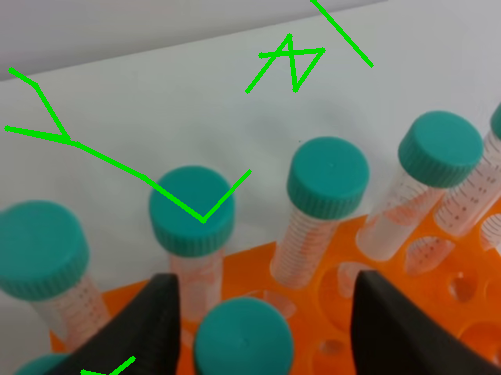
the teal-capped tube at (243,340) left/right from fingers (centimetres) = 0.6 left
